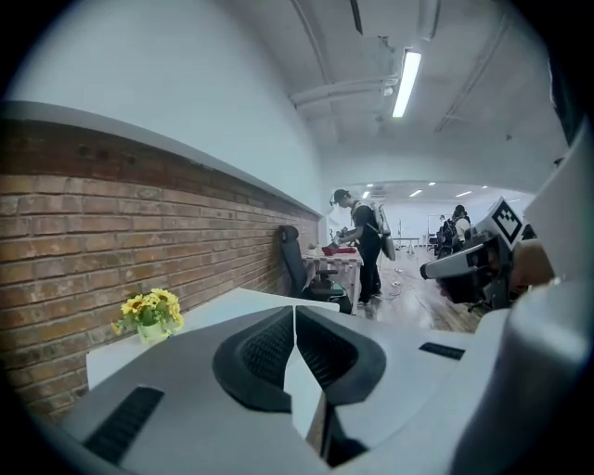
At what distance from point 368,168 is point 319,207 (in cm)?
146.1

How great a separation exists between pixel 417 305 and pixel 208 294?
251.4cm

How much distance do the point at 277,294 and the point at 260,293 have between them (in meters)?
0.58

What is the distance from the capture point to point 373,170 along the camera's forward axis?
2604 millimetres

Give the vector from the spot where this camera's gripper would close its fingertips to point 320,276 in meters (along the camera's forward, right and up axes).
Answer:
(1.359, 0.284, -0.364)

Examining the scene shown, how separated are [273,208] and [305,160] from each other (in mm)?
1076

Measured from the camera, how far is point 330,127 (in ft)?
7.49

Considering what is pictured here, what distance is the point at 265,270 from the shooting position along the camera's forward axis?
3.646 ft

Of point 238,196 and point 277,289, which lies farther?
point 277,289

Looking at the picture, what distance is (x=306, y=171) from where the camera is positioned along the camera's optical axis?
6.064ft

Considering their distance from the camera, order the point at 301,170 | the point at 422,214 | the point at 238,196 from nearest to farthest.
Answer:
the point at 238,196
the point at 301,170
the point at 422,214

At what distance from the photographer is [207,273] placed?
0.62m

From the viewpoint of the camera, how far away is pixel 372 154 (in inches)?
101.49

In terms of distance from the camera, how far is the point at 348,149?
274.9 cm

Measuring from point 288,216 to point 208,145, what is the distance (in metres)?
1.14

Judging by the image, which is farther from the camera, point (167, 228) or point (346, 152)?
point (346, 152)

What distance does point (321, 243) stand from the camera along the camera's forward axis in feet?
9.96

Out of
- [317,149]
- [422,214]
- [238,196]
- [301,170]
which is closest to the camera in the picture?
[238,196]

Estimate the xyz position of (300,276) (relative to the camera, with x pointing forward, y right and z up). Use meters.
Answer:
(1.259, 0.060, -0.364)

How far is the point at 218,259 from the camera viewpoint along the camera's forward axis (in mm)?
690

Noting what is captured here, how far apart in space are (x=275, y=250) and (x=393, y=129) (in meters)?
3.74

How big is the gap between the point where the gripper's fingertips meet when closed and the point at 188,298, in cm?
65.8

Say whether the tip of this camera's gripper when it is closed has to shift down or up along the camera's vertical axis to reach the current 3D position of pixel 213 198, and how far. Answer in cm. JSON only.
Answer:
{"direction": "up", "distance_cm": 26.2}

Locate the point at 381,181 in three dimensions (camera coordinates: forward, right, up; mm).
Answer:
(2573, 1877, 1201)

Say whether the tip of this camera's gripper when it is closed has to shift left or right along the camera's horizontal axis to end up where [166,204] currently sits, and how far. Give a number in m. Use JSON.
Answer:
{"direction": "left", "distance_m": 0.516}

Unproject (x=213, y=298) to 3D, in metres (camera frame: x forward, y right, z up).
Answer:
(0.631, -0.417, -0.314)

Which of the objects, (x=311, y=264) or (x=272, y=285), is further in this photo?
(x=311, y=264)
